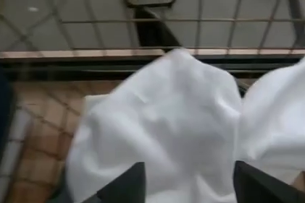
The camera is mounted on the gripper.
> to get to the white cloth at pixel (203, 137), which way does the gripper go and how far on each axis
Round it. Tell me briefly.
It needs 1 centimetre to the right, 0 centimetres up and 4 centimetres forward.
